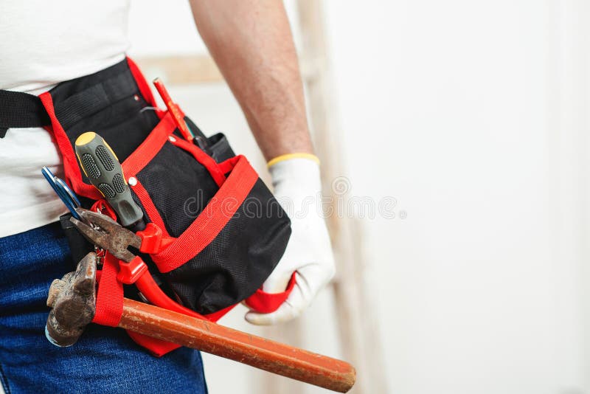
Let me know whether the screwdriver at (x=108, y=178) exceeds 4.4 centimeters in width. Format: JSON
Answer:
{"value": false}
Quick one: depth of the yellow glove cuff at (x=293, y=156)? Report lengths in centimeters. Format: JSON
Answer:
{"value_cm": 98.2}
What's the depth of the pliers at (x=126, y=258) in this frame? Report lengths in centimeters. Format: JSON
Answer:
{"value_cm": 76.2}
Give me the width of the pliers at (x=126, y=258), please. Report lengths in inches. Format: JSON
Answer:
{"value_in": 2.3}
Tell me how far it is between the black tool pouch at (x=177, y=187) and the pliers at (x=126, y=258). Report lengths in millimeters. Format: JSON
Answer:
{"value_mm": 93}
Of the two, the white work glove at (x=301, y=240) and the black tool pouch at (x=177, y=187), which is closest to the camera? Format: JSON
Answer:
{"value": "black tool pouch"}
